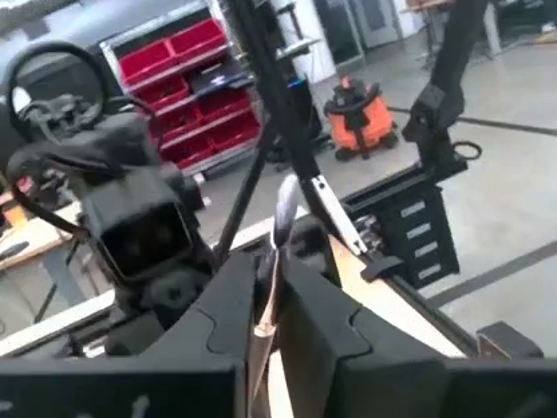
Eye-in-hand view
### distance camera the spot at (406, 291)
~2.0 ft

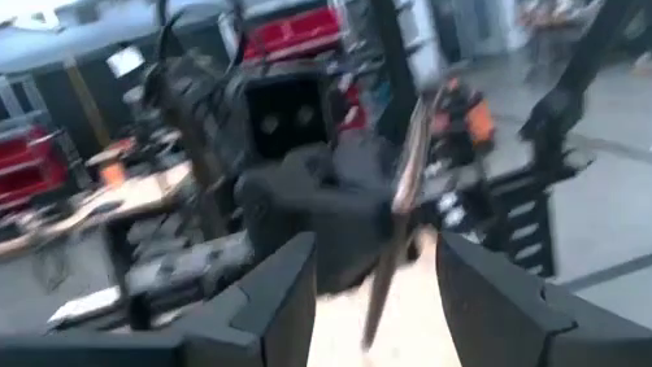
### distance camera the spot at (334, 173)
~0.6 ft

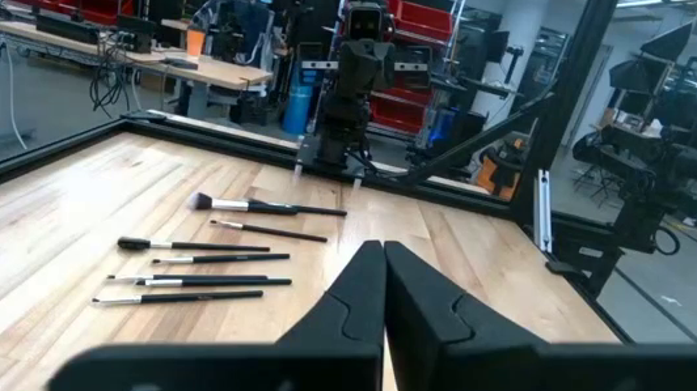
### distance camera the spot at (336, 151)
~2.5 ft

